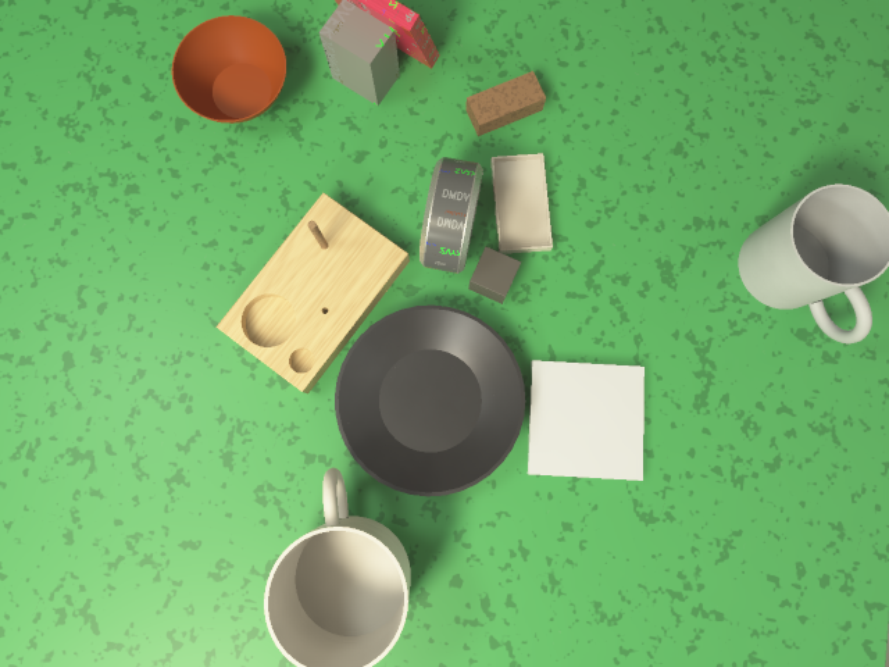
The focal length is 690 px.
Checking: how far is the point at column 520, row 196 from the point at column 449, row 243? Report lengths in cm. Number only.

11

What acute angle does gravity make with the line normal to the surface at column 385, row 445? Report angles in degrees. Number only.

32

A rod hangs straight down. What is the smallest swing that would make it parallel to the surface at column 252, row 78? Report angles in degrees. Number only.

90

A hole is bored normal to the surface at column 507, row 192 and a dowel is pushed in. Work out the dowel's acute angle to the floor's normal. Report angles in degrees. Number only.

0

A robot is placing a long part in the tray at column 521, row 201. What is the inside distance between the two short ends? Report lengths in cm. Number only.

8

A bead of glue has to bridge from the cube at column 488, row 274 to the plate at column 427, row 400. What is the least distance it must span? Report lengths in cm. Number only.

2

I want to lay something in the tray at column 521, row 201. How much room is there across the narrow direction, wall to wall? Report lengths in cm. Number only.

4

